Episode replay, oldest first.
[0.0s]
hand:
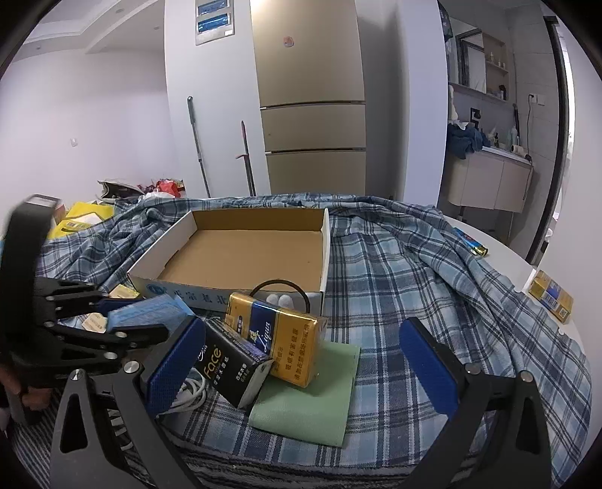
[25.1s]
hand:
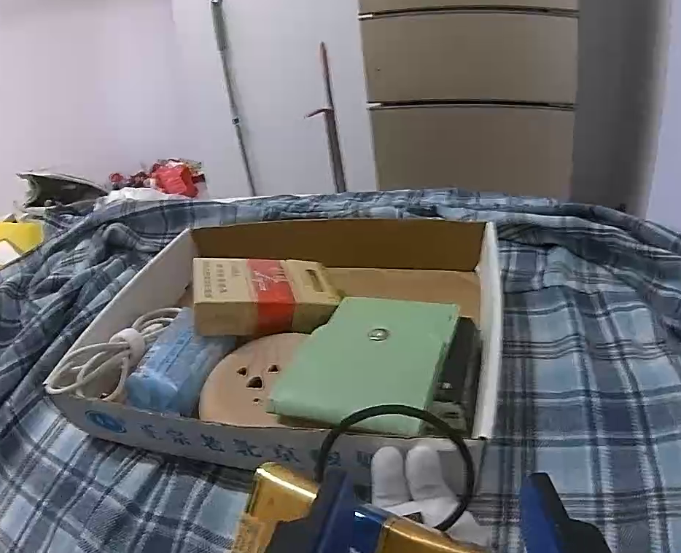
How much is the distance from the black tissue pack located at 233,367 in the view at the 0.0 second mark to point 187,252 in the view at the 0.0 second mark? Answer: 24.5 centimeters.
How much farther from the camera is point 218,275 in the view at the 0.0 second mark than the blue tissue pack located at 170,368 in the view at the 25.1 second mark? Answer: 5.8 centimeters.
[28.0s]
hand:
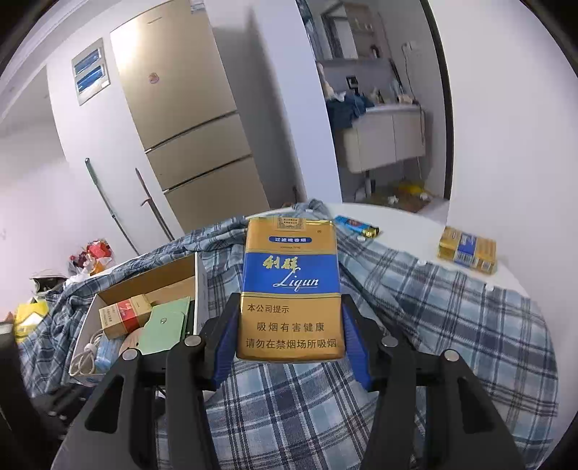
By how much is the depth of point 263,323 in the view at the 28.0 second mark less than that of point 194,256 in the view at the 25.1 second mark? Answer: 26.4 centimeters.
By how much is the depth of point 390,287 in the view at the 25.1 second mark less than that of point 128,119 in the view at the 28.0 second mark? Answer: 81.0 centimeters.
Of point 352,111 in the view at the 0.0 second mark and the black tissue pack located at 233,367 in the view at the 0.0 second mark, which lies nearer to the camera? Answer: The black tissue pack located at 233,367 in the view at the 0.0 second mark.
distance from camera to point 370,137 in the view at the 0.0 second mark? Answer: 144.6 centimeters.
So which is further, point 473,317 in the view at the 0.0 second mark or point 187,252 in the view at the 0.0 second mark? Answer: Point 187,252 in the view at the 0.0 second mark.
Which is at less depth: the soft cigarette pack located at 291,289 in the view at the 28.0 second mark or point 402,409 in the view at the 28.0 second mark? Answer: Point 402,409 in the view at the 28.0 second mark.
